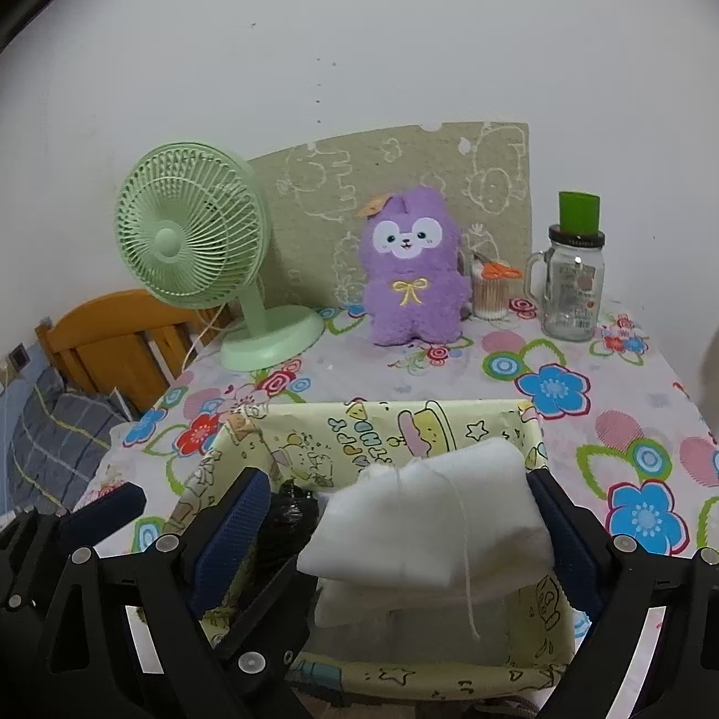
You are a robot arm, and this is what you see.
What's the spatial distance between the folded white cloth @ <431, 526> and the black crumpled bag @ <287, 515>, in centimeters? 15.1 centimeters
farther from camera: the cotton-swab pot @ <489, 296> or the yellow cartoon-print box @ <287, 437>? The cotton-swab pot
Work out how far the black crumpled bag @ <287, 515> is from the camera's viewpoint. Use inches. 8.3 inches
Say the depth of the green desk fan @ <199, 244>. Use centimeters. 30.6 centimeters
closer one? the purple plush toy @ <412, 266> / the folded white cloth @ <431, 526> The folded white cloth
